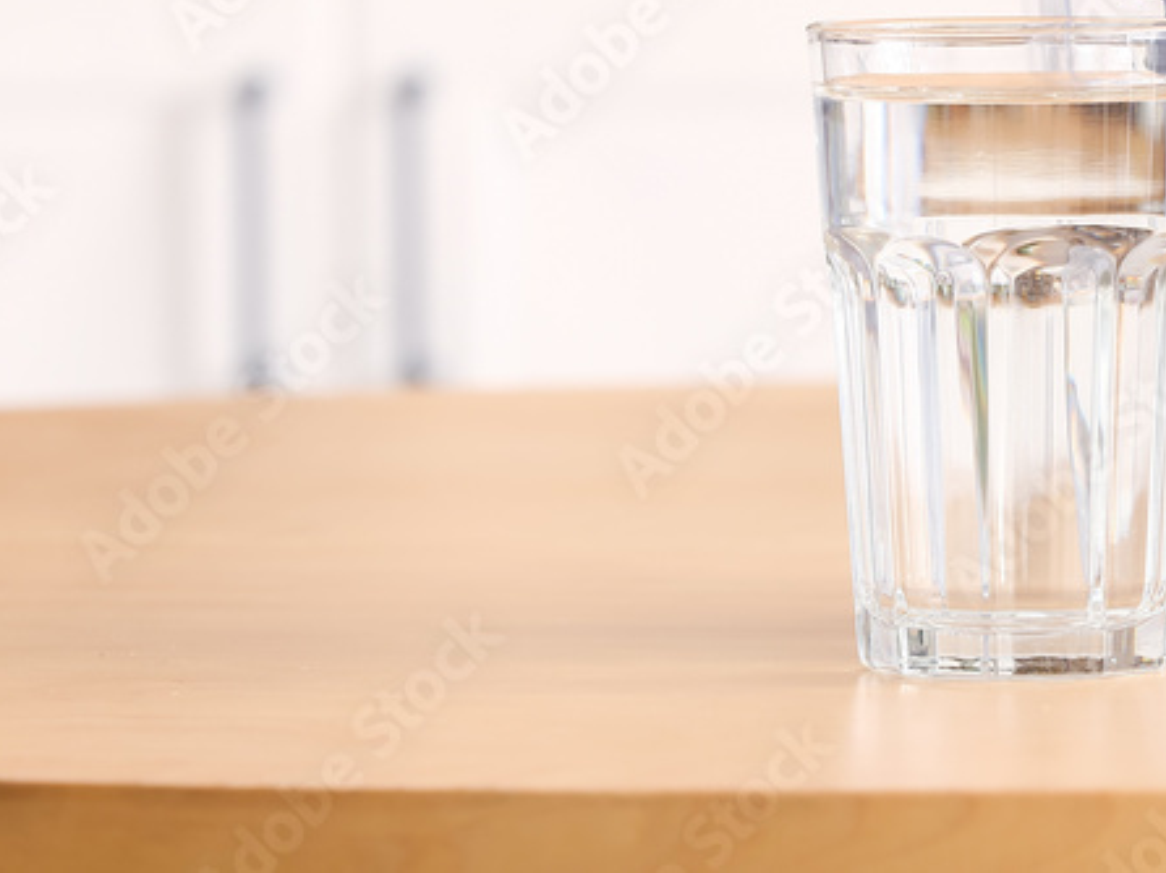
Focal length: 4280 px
Input: Depth to the glass of water at (1013, 328), please.
Output: 89.6 centimetres
